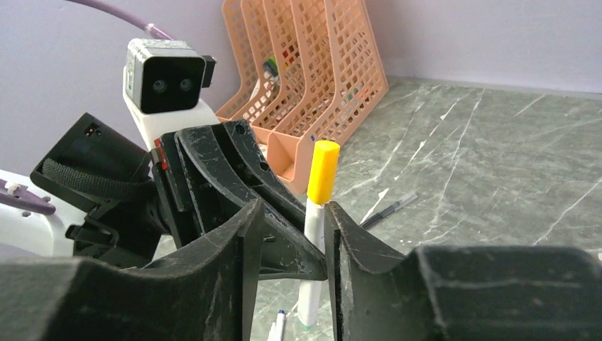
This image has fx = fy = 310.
Input: i need the depth for the spot at x=420, y=155
Give it in centimetres. Tell me briefly.
Output: 52.0 centimetres or so.
Input: Is the camera more than 18 centimetres away from the spot at x=431, y=231?
Output: yes
Input: I want to know how far the spot at x=157, y=137 is from the camera. Give it in centimetres. Tell me briefly.
Output: Roughly 20.1 centimetres.
Input: Compute the depth of the spot at x=6, y=184 in camera coordinates. Give it in centimetres. Tell me briefly.
Output: Around 26.2 centimetres.
Input: Need depth of the spot at x=561, y=259 from the camera. Give it in centimetres. Tell me briefly.
Output: Roughly 3.4 centimetres.
Input: I need the actual distance from the spot at x=431, y=231 to the spot at x=420, y=155, not the on-screen one. Give it in centimetres. Tell me briefly.
Output: About 14.9 centimetres, straight-line.
Input: Is the spot at x=194, y=62 nearer than 8 centimetres to the camera or not?
Output: no
Input: How far does the camera sit from the spot at x=96, y=121? Give it in centimetres. Tell me briefly.
Output: Estimated at 24.0 centimetres.
